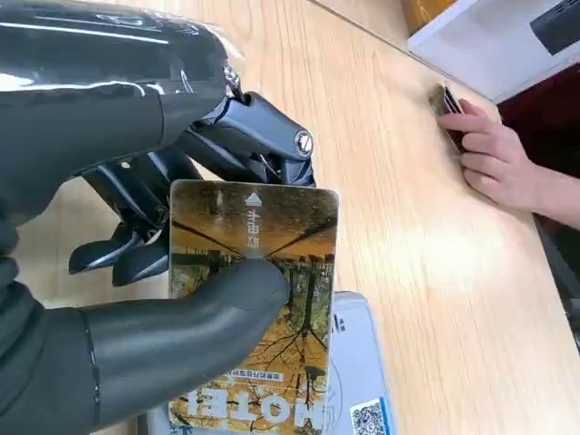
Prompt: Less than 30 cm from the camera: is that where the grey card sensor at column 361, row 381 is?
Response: Yes

